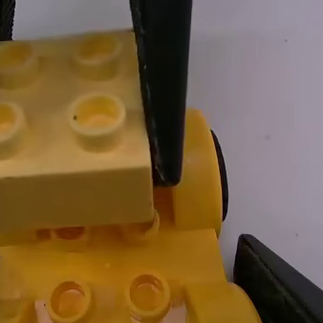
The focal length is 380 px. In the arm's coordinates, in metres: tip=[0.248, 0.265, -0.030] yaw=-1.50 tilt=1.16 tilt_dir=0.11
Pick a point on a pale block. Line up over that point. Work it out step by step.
Pale block: pixel (59, 191)
Spot straight below the gripper: (118, 259)
Offset right in the picture ≈ -0.007 m
Offset up in the picture ≈ -0.002 m
Picture right, in the arm's axes = (cos(yaw), sin(yaw)) = (cos(-1.50), sin(-1.50)) = (0.071, -0.997)
Picture up, in the arm's axes = (-sin(yaw), cos(yaw)) = (0.997, 0.071)
Move = offset right × picture right + offset up × picture up = -0.007 × (0.071, -0.997) + (-0.002) × (0.997, 0.071) = (-0.002, 0.007) m
Target = tip + move = (0.248, 0.265) + (-0.002, 0.007) = (0.246, 0.272) m
Length of the move = √((-0.002)² + 0.007²) = 0.007 m
Already lined up (within 0.02 m)? 0.007 < 0.02, so yes
